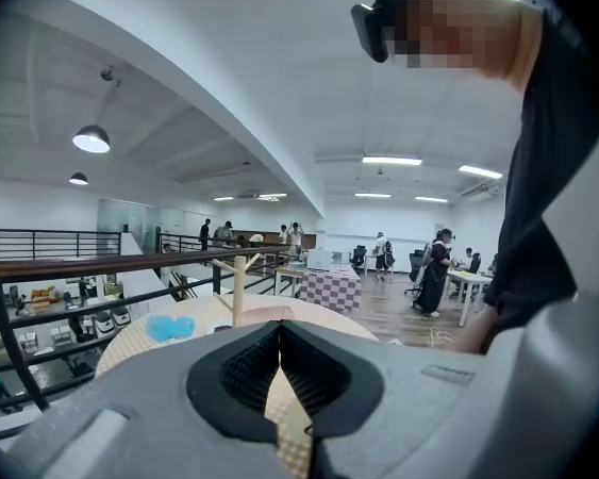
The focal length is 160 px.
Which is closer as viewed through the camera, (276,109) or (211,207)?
(276,109)

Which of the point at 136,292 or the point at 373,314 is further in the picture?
the point at 136,292

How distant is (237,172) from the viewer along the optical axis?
5.142 m

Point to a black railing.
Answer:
(73, 270)

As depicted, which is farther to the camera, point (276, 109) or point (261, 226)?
point (261, 226)

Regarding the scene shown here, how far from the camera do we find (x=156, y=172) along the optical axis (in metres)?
4.536

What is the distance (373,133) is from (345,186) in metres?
3.230

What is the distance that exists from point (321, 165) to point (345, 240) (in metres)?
3.291

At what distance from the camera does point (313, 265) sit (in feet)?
6.812

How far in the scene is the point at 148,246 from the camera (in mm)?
4698

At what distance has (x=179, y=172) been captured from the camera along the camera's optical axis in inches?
202.61

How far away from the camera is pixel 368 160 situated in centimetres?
308.5

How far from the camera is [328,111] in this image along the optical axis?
263.5cm

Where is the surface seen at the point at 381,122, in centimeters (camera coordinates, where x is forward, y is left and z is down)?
(281.2, -176.6, -242.4)

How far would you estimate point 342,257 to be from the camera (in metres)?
6.663

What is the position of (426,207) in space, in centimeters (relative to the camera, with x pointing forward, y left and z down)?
(605.5, -547.4, -139.3)

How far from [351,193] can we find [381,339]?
5722 millimetres

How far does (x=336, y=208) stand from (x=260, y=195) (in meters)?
3.259
